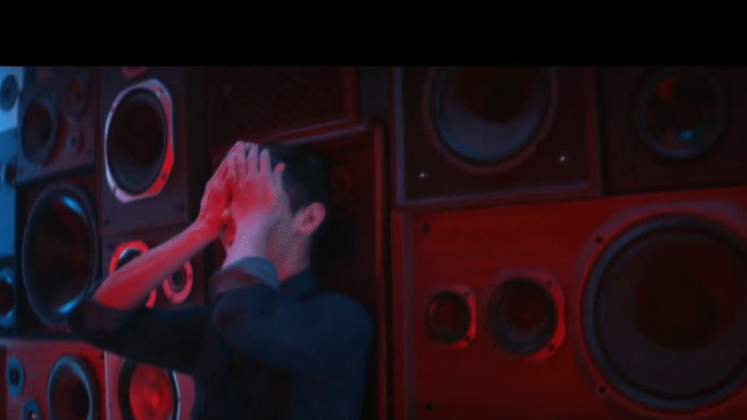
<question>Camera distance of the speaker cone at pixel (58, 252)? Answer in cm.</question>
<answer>Somewhere near 188.7 cm.</answer>
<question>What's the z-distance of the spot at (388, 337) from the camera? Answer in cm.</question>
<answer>About 141.6 cm from the camera.</answer>
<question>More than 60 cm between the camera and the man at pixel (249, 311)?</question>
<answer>yes</answer>
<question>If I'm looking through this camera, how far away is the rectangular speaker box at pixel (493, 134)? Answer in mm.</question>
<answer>It's 1346 mm away.</answer>
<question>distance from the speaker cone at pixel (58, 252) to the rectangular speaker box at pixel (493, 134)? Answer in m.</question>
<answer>Just about 1.056 m.</answer>
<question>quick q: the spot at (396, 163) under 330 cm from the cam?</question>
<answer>yes</answer>
